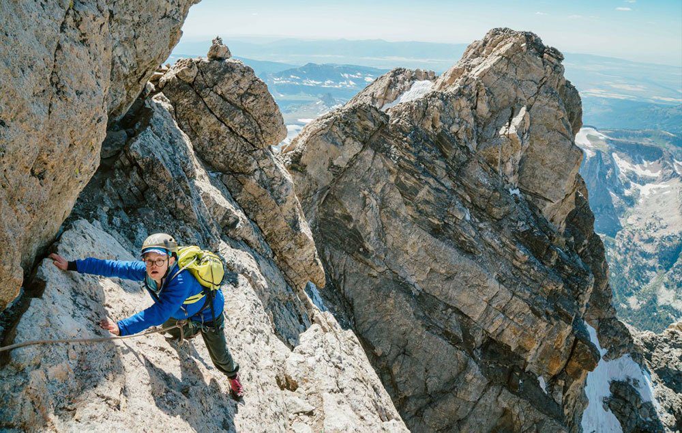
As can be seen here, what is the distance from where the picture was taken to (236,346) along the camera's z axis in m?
12.0

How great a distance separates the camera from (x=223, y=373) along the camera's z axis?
10.5 metres

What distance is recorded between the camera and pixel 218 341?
9.64 meters

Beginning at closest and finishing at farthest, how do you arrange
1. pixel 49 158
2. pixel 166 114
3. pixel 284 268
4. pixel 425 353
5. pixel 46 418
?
pixel 46 418 < pixel 49 158 < pixel 166 114 < pixel 284 268 < pixel 425 353

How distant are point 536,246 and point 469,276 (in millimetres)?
7668

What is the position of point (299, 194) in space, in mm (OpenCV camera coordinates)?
(-3363, -1806, 35906)

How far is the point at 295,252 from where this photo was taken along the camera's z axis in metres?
22.1

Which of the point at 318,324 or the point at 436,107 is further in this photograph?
the point at 436,107

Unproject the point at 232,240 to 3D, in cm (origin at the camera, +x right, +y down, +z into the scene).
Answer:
(-443, 99, 1805)

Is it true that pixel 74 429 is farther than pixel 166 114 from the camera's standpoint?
No

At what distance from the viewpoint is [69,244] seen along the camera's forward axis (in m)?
9.13

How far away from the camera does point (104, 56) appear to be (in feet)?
30.8

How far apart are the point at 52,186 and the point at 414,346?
31.0 metres

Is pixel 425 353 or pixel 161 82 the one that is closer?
pixel 161 82

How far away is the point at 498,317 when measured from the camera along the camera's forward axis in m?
36.5

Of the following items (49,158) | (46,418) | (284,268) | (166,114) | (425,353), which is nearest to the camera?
(46,418)

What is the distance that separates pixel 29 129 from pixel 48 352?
3635 mm

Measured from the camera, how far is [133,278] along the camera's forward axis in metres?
8.80

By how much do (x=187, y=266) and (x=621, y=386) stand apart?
67.6 m

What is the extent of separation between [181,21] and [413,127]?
27.1 m

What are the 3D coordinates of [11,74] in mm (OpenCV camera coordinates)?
(-5052, -2168, 6750)

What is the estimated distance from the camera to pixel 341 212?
36.9m

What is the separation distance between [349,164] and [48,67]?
30098 millimetres
